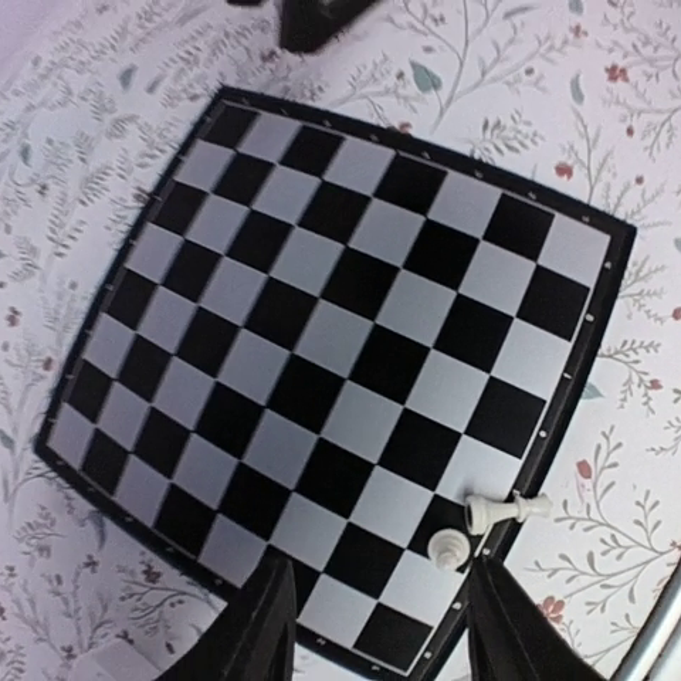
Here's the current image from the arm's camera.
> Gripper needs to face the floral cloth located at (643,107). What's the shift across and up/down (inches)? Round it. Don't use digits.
Right by seven inches; up by four inches.
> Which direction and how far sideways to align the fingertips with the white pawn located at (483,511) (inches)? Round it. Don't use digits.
Right by two inches.
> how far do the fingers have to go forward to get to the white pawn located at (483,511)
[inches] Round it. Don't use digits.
Four inches.
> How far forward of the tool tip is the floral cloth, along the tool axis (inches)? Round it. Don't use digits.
Ten inches.
